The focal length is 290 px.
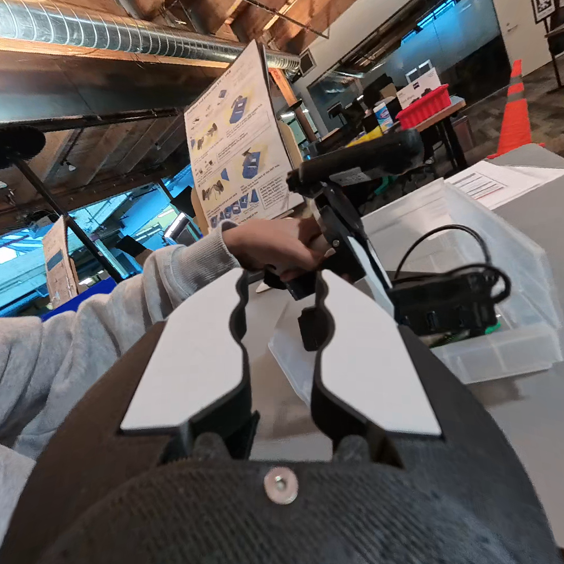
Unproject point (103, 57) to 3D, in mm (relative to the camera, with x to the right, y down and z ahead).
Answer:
(-1801, -2270, 2949)

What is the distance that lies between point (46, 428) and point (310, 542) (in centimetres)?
38.6

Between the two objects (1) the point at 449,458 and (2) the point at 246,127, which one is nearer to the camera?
(1) the point at 449,458

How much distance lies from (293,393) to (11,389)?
0.977ft

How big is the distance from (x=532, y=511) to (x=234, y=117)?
812 millimetres

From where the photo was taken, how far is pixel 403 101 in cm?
199.5

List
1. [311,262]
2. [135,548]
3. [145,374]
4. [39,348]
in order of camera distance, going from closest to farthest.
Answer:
[135,548], [145,374], [311,262], [39,348]

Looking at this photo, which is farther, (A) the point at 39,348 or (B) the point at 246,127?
(B) the point at 246,127

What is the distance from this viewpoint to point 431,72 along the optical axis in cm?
185.7

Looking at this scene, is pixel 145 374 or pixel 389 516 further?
pixel 145 374

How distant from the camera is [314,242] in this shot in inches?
11.55

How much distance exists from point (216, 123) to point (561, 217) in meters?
0.73

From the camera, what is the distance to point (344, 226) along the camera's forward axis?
0.27 m

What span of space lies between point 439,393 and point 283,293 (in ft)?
1.98

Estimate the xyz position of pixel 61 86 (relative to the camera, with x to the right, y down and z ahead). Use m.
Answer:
(-1.972, -1.748, 2.610)

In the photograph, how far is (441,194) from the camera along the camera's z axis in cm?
41.2

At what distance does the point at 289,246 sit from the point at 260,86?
0.57 meters

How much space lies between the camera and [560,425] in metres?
0.18

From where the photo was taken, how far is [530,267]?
7.62 inches

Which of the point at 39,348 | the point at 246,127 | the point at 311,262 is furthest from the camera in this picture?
the point at 246,127

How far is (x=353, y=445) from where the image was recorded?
0.06 metres

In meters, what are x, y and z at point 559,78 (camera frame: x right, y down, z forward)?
(3.444, -2.508, 3.555)

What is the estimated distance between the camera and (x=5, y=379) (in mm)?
291
